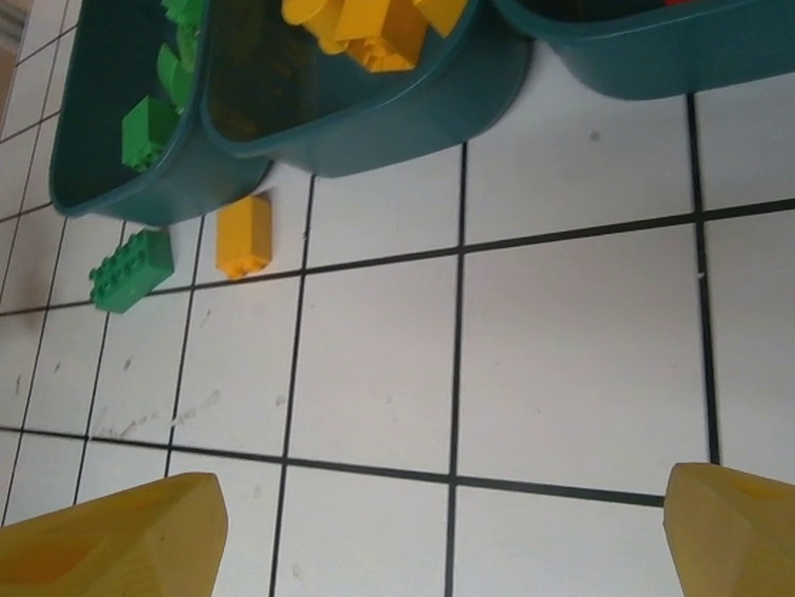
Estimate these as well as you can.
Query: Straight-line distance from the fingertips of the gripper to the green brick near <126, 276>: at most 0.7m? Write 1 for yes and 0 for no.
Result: 1
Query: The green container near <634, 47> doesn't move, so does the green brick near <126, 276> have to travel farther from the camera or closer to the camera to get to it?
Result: closer
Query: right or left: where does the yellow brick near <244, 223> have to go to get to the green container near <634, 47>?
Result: right
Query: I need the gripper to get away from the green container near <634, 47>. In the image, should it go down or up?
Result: down
